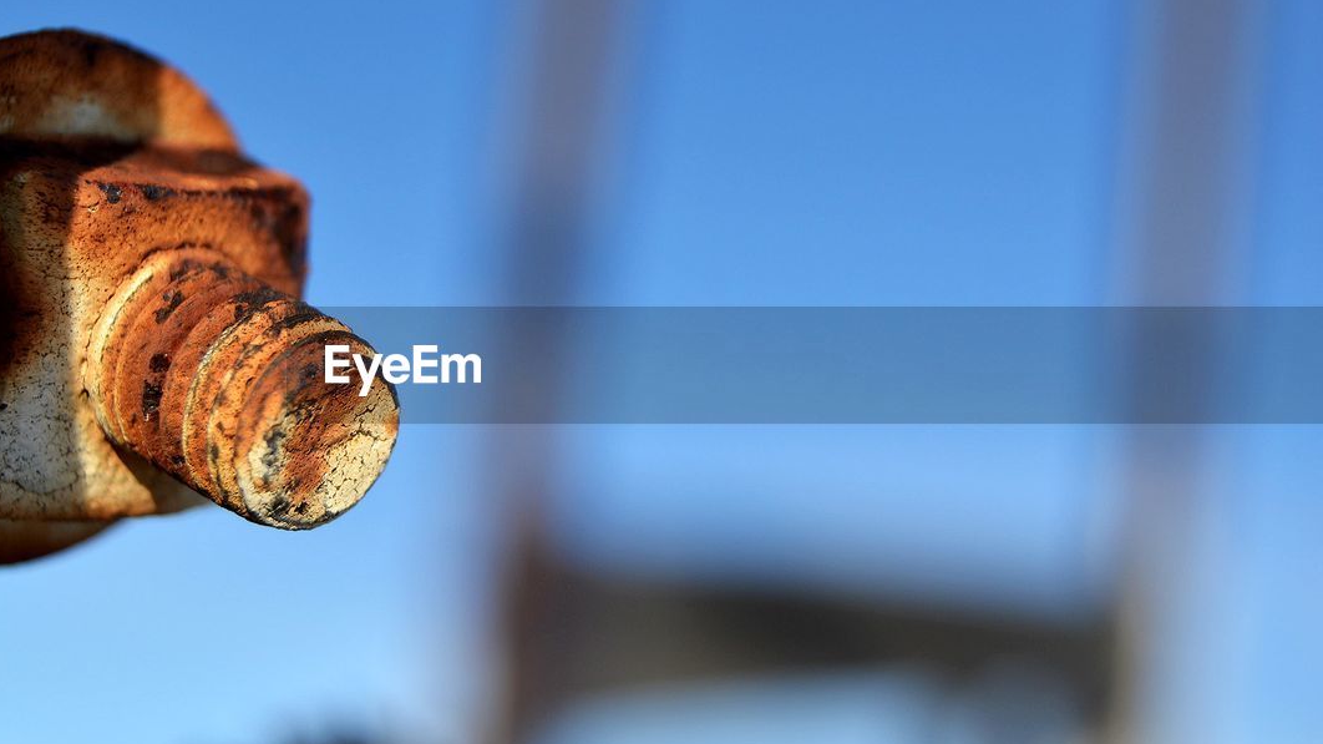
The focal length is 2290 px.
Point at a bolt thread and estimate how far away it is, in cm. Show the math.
Position in the image: (239, 391)
Edges: (111, 302), (370, 484)
Apparent span = sqrt((370 - 111)^2 + (484 - 302)^2) = 317 px
True span ≈ 2.4 cm
Depth = focal length * true span / apparent span = 2290 * 2.4 / 317 = 17.3 cm
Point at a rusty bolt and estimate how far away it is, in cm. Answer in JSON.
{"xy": [67, 313], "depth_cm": 18.4}
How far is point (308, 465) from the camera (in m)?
0.172
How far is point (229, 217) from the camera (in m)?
0.194
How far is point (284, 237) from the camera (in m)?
0.202
